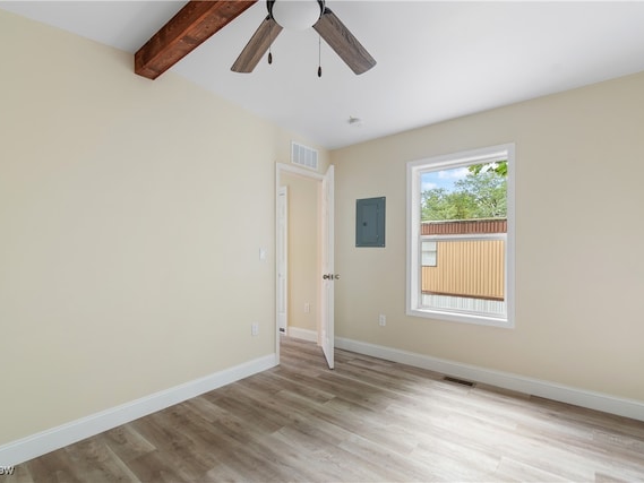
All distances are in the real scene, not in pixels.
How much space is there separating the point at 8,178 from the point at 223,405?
2160mm

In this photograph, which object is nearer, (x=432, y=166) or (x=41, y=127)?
(x=41, y=127)

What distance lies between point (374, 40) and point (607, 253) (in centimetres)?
246

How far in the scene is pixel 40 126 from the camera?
1.98 m

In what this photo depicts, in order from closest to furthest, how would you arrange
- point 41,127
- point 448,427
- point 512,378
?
1. point 41,127
2. point 448,427
3. point 512,378

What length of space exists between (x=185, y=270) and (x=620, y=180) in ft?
11.8

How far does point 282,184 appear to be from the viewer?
4.97 meters

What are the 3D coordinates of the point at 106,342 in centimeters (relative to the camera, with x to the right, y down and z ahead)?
(-153, 72, 228)

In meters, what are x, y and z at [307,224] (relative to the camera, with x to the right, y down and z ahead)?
(-0.22, -0.25, 4.73)

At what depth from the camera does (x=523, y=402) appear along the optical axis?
9.24 ft

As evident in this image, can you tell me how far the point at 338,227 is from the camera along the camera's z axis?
14.4 feet

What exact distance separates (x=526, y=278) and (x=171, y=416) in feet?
10.6

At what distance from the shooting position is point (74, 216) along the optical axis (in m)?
2.12

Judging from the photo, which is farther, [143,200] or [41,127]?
[143,200]

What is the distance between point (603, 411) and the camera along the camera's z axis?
8.74 ft

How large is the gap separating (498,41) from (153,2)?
217 centimetres

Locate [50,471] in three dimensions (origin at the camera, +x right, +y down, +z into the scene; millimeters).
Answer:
(-1562, 1319, 1829)

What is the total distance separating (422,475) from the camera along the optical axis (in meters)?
1.87

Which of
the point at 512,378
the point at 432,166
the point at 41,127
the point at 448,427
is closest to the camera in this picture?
the point at 41,127

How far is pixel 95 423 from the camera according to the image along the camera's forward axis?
2.19m

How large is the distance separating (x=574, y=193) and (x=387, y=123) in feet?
5.99

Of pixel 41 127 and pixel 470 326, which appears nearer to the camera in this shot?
pixel 41 127

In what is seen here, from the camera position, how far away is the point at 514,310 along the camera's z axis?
121 inches
